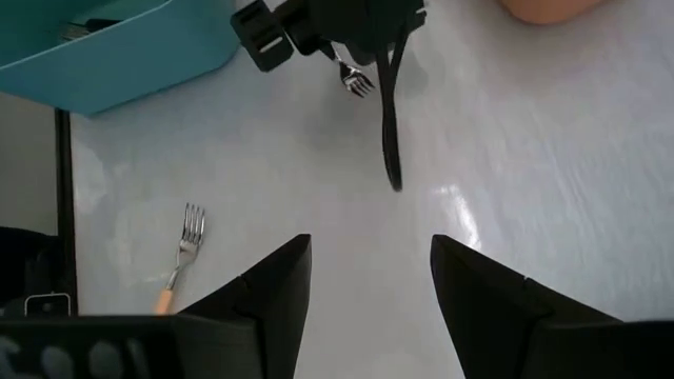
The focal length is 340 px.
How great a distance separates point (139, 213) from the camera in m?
0.385

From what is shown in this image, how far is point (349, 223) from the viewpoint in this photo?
340mm

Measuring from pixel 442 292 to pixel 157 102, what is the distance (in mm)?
430

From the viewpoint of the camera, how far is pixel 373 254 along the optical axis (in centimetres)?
32.8

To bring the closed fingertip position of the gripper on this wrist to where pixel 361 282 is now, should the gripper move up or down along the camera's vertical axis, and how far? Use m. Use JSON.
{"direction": "down", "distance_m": 0.068}

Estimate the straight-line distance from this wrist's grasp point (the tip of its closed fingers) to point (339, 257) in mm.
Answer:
229

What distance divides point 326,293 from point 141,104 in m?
0.322

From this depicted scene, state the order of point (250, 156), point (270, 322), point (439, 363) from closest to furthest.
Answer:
point (270, 322)
point (439, 363)
point (250, 156)

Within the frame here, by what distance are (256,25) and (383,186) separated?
0.605ft

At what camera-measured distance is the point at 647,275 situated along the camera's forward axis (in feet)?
0.920

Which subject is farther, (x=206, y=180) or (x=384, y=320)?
(x=206, y=180)

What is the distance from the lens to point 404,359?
0.978ft

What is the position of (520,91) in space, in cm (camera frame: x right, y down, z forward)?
(17.9, -10.1, 34.1)

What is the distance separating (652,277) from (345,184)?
0.273 metres

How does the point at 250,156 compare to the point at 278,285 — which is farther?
the point at 250,156

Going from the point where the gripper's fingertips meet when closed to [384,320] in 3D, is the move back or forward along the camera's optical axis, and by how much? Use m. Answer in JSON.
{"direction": "forward", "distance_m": 0.201}

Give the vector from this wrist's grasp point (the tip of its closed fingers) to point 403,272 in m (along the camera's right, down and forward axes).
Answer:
(0.047, 0.057, 0.209)

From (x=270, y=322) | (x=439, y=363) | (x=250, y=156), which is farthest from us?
(x=250, y=156)

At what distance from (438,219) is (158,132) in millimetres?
335

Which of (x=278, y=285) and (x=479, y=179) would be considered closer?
(x=278, y=285)

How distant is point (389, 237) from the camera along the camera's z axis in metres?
0.329

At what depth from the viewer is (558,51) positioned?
344 mm

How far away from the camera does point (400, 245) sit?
325mm

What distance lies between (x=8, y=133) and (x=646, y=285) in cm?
72.5

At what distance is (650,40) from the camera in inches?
12.98

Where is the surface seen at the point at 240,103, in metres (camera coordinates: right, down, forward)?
(-0.117, -0.101, 0.395)

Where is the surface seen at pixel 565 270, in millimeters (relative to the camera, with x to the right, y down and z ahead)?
(193, 68, 293)
